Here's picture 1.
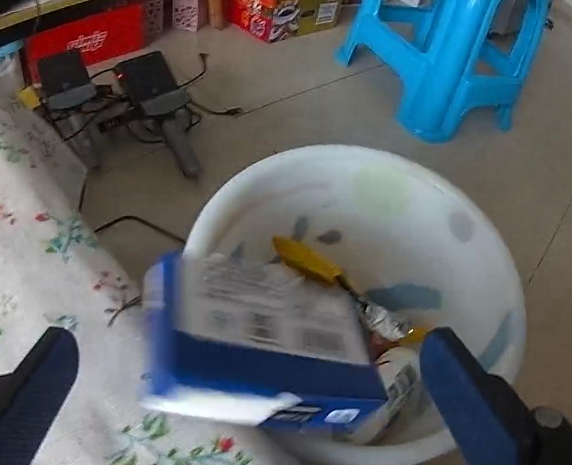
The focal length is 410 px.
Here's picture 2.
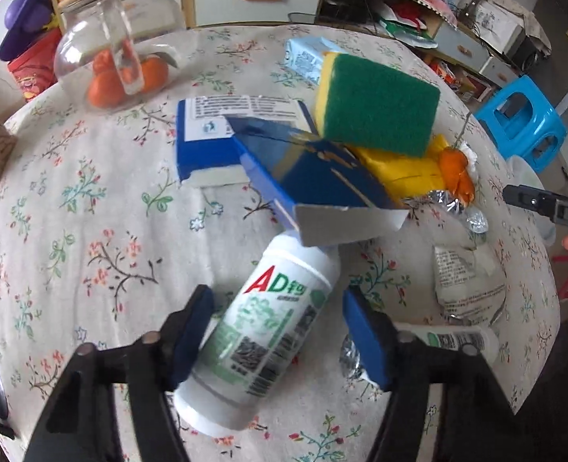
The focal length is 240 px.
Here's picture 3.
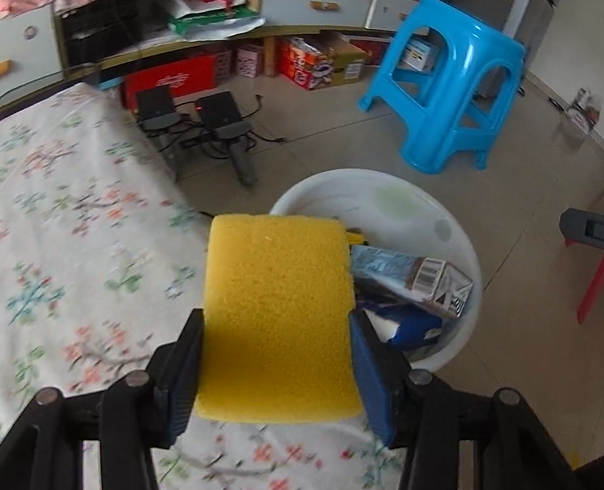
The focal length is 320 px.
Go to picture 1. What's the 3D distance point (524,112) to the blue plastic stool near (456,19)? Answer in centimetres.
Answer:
52.6cm.
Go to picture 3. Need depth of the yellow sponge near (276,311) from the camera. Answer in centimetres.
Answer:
11.1cm.
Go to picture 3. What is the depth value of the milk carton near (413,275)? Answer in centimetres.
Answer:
23.5cm.
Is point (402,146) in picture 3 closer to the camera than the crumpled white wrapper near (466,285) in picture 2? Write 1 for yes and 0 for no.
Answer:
0
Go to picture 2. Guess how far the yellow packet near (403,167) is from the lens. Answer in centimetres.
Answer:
16.0cm.
